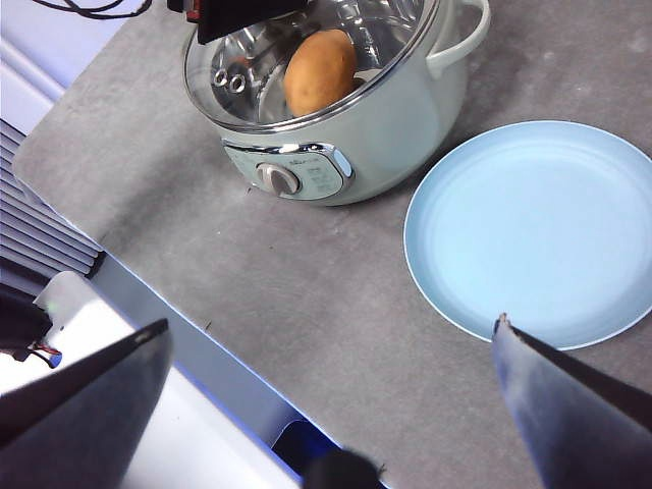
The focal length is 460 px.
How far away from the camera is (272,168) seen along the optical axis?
15.14 inches

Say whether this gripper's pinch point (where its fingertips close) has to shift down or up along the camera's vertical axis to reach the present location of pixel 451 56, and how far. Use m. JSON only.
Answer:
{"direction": "up", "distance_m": 0.165}

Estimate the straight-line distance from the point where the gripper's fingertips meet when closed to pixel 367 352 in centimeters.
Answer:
27.0

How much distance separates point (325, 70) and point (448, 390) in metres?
0.293

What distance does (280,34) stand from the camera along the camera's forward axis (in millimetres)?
481

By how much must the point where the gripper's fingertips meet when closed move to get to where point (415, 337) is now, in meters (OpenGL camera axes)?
(0.068, -0.053, -0.250)

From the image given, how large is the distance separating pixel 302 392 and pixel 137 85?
553 millimetres

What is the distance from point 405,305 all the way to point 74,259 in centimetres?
152.0

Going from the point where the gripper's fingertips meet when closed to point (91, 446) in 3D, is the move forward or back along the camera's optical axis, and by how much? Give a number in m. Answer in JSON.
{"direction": "back", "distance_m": 0.041}

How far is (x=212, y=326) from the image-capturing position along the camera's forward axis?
46.3cm

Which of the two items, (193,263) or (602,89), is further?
(193,263)

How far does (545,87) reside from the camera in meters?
0.440

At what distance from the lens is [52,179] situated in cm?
67.9

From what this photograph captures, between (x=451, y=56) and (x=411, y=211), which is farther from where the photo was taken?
(x=411, y=211)

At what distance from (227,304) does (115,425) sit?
0.372 m

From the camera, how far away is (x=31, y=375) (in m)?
0.526

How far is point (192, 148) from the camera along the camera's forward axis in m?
0.593

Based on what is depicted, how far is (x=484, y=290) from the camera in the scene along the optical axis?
1.224ft

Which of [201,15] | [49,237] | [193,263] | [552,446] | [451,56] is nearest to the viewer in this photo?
[552,446]

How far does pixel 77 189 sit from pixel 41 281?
1090 mm

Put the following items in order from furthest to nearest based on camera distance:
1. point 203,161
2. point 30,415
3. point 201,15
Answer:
point 203,161 > point 201,15 > point 30,415

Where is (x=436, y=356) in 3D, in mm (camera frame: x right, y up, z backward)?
(83, -91, -371)

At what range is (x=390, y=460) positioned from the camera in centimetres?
35.2

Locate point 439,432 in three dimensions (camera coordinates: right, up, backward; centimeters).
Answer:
(7.9, -14.3, -34.7)

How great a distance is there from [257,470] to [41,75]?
1335 mm

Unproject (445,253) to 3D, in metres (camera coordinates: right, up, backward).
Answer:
(0.097, -0.009, -0.399)

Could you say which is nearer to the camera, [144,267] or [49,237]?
[144,267]
